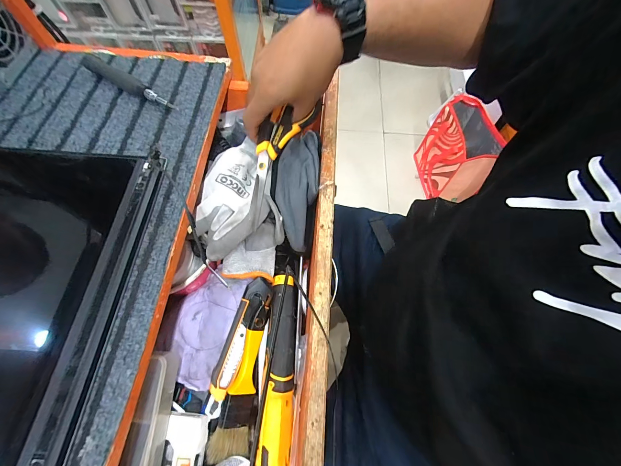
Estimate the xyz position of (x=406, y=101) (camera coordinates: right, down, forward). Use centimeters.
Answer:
(44.1, -60.5, 127.6)

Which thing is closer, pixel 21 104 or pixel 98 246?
pixel 21 104

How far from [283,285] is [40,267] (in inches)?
28.45

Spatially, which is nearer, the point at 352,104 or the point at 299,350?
the point at 299,350

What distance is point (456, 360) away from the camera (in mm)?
255

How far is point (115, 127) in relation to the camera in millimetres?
342

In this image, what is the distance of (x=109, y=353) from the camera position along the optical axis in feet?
0.778

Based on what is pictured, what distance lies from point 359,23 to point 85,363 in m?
0.379

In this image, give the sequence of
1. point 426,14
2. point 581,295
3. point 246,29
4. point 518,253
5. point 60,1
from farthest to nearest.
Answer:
1. point 246,29
2. point 60,1
3. point 426,14
4. point 518,253
5. point 581,295

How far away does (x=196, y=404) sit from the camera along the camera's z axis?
13.84 inches

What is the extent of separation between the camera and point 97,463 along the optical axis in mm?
205

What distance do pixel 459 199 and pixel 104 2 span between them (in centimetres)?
131.8

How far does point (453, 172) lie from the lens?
3.387ft

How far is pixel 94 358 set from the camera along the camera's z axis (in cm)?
23.4

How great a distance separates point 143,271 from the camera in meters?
0.267

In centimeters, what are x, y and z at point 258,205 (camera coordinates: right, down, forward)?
(-6.9, -3.6, 37.0)

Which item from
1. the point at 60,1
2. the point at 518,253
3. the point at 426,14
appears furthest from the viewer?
the point at 60,1

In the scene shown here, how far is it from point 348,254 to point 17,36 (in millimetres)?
568

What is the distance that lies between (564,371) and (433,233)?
168 mm

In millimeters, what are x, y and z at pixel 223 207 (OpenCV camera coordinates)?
(-110, -32, 350)

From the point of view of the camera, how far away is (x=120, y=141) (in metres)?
0.334

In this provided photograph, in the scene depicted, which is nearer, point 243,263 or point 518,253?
point 518,253

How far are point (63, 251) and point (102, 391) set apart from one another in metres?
0.728
